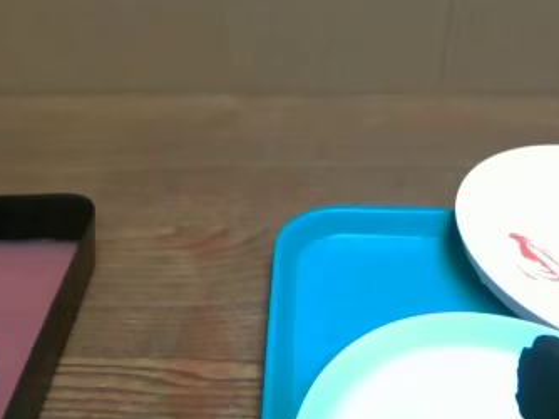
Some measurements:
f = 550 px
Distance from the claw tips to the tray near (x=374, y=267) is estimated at 27.0 cm.
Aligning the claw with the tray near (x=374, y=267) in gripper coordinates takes 7.6 cm to the right and 14.1 cm down.
